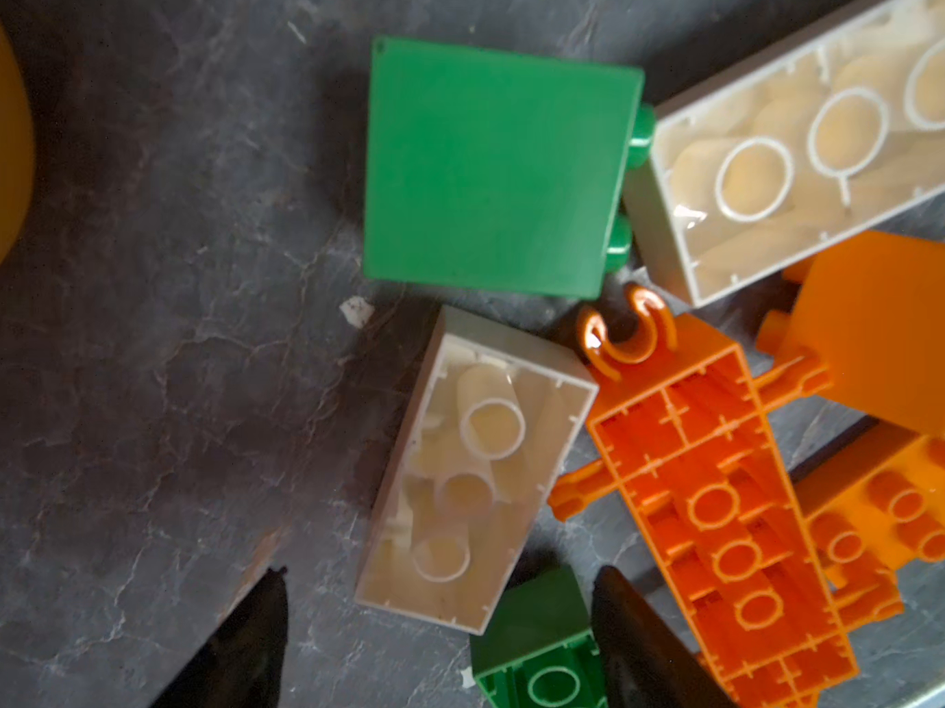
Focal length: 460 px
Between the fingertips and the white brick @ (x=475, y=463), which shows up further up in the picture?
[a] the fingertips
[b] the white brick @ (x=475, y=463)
[b] the white brick @ (x=475, y=463)
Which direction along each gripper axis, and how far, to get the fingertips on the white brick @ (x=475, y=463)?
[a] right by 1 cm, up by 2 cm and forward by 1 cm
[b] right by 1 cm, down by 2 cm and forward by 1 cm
[a] right by 1 cm, up by 2 cm and forward by 1 cm
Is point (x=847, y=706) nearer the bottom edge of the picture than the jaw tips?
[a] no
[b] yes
[b] yes
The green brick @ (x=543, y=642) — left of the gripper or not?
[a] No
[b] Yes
[a] No
